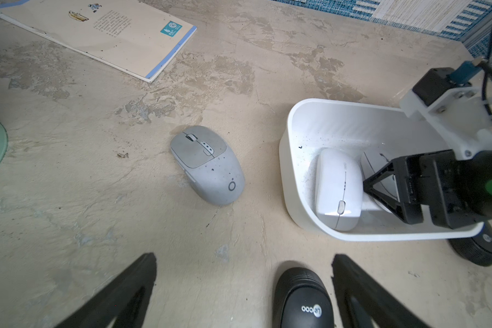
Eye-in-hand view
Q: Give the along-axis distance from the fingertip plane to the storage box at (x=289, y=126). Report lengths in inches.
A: about 5.7in
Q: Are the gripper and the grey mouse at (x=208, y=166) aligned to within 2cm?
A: nope
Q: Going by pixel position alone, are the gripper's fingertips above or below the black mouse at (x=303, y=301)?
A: above
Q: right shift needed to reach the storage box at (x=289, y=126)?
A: yep
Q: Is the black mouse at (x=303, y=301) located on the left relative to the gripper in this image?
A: nope
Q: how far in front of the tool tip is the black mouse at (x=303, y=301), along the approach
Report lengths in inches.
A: about 1.5in
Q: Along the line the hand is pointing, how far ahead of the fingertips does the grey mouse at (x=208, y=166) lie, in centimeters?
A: about 11.7cm
